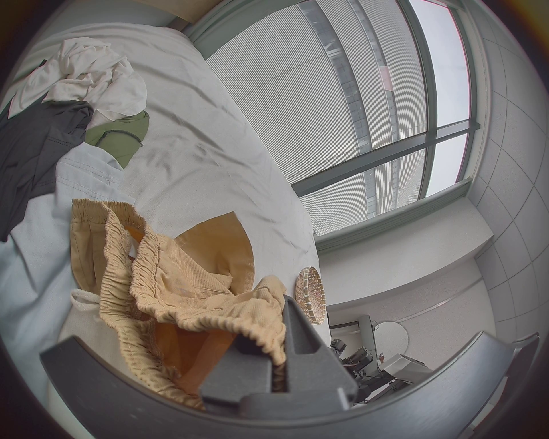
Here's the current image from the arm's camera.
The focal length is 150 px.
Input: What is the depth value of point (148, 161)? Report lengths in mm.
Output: 229 mm
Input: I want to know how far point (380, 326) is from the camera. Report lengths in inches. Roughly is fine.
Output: 65 in
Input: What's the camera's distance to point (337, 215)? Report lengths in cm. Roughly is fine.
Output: 175 cm
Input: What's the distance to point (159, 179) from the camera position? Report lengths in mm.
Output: 246 mm
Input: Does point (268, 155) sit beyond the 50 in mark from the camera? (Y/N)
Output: N
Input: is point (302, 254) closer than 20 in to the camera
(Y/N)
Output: N
